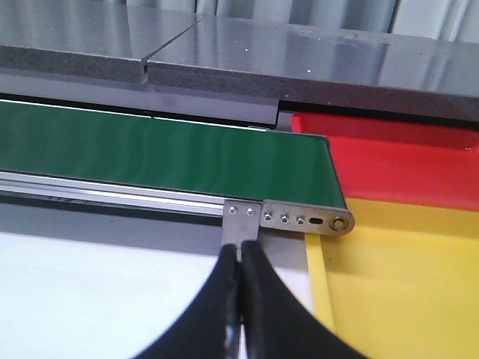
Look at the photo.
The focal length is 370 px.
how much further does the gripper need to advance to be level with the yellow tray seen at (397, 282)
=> 18.7 cm
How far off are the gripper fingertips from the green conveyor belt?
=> 26.5 cm
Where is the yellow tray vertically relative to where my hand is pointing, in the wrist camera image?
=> 14.5 cm down
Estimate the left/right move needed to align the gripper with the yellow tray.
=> 14.3 cm right
